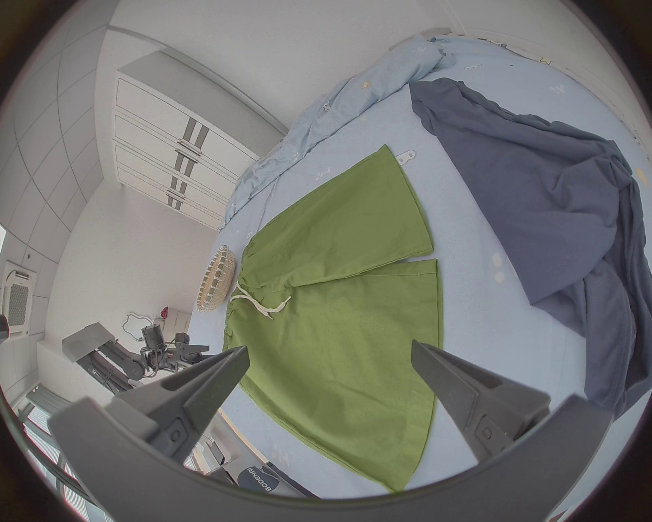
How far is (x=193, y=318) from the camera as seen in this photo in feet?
3.098

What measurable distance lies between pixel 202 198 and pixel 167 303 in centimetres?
214.3

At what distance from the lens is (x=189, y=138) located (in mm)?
1004

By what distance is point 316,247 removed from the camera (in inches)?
13.10

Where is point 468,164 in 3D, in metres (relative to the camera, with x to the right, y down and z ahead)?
(0.203, -0.136, 0.186)

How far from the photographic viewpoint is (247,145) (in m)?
1.150

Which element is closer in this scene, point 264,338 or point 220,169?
point 264,338

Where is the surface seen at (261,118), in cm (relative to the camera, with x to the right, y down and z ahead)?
(-58.7, -132.1, 130.3)

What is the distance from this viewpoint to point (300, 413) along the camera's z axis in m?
0.201

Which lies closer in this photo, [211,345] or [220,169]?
[211,345]

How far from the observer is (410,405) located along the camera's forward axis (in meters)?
0.139

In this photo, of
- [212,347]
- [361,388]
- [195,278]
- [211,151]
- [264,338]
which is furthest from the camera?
[195,278]

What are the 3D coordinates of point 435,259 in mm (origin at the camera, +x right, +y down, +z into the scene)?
(127, -2, 182)

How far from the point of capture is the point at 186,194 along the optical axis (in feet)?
5.278

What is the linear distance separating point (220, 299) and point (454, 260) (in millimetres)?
636

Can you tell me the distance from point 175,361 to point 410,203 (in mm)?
606

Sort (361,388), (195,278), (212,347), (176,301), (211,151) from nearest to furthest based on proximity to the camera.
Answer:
(361,388)
(212,347)
(211,151)
(176,301)
(195,278)

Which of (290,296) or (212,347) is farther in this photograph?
(212,347)

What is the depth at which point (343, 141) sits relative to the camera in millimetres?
456

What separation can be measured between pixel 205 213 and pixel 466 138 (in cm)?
249.7

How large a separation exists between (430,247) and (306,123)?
72.8 cm

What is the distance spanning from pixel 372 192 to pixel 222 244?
3.355 feet

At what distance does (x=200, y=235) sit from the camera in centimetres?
242.2
